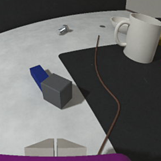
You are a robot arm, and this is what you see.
**Question:** Camera distance of the spot at pixel x=62, y=125 (cm)?
**Answer:** 21.3

**Question:** Tell me the distance from the viewpoint to the mug near x=140, y=37. I need it in cm.
**Answer:** 32.5

**Question:** Camera distance of the bolt near x=62, y=29 (cm)?
**Answer:** 47.1

**Question:** How do the block near x=57, y=90 and the spot at pixel x=152, y=62 compare, which is closer to the camera?
**Answer:** block near x=57, y=90

**Question:** For my depth test, please say which of the spot at pixel x=18, y=70 and the spot at pixel x=154, y=113 is the farther object.
**Answer:** spot at pixel x=18, y=70

